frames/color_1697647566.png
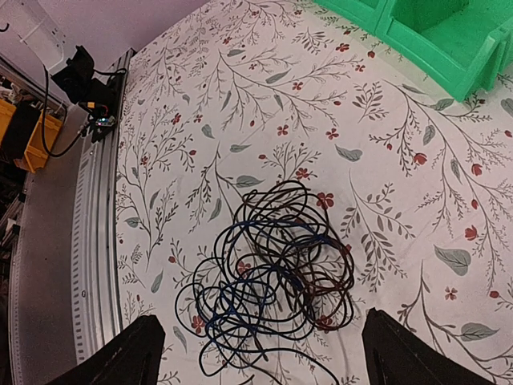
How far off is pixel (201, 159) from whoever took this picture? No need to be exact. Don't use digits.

thirty-two centimetres

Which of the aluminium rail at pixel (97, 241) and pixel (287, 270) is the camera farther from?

the aluminium rail at pixel (97, 241)

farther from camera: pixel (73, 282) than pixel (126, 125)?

nope

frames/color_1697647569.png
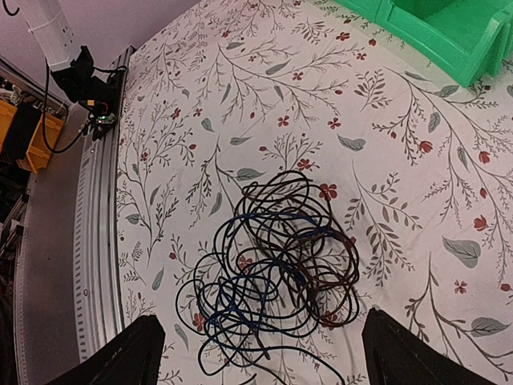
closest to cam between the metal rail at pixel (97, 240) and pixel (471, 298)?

pixel (471, 298)

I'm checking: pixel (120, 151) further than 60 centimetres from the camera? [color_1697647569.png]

nope

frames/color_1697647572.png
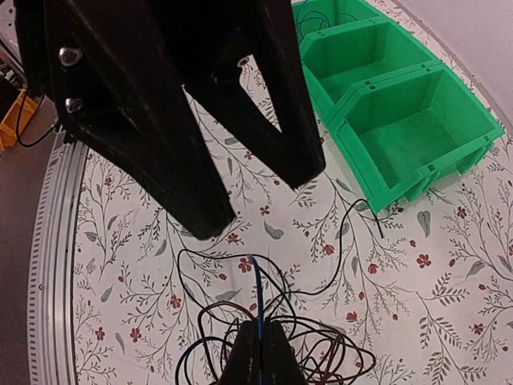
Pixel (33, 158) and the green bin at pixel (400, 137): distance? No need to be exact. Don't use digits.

seventy-five centimetres

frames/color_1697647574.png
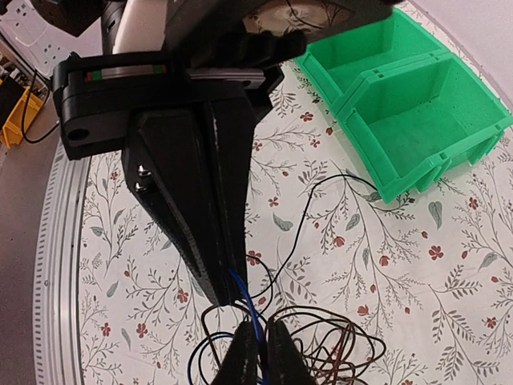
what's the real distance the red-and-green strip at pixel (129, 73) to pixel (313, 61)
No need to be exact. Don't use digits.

thirty-one centimetres

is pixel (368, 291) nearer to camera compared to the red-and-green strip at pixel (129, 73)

nope

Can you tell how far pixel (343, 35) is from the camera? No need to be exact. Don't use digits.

thirty-four centimetres

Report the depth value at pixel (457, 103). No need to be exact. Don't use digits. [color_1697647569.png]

nineteen centimetres

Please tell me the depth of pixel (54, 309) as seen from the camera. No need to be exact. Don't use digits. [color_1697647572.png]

thirty-two centimetres

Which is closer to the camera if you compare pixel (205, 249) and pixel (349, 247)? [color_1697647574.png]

pixel (205, 249)

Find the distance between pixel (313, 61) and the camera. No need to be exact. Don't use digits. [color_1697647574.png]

thirty-four centimetres

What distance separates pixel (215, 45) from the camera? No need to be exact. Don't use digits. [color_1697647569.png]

forty centimetres

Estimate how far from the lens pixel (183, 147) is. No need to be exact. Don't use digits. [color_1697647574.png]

nine centimetres

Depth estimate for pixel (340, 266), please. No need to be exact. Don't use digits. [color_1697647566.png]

twenty-one centimetres

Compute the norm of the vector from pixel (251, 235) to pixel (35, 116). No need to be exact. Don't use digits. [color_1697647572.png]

seventy-five centimetres

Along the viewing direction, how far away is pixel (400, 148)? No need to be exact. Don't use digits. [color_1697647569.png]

twenty-one centimetres

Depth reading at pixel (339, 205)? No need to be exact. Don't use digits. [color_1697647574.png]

thirty centimetres

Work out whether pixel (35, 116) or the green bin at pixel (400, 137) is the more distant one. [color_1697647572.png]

pixel (35, 116)

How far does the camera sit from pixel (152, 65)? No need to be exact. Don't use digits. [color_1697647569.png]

forty-nine centimetres

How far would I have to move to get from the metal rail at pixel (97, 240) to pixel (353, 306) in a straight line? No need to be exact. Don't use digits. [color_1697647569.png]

thirty-six centimetres

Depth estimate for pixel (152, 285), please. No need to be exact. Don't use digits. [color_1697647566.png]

twenty-eight centimetres

